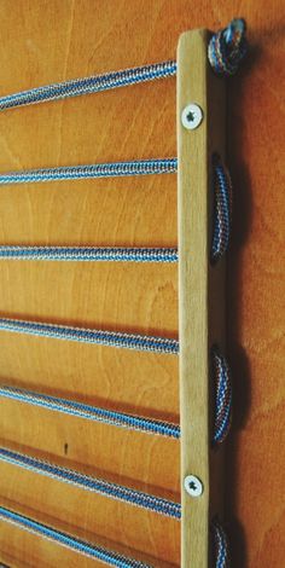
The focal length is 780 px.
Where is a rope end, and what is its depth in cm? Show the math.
Location: (228, 47)
Endpoints: (219, 74), (239, 18)
Span in the image = sqrt((239 - 219)^2 + (74 - 18)^2) = 59 px
Physical span ≈ 2.1 cm
Distance from the camera = focal length * physical span / span in the image = 780 * 2.1 / 59 = 27.8 cm
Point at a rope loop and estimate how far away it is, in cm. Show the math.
Location: (221, 209)
Endpoints: (216, 261), (219, 156)
Span in the image = sqrt((219 - 216)^2 + (261 - 156)^2) = 105 px
Physical span ≈ 3.9 cm
Distance from the camera = focal length * physical span / span in the image = 780 * 3.9 / 105 = 29.0 cm
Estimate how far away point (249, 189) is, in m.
0.30
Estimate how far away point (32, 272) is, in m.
0.36
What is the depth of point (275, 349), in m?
0.30
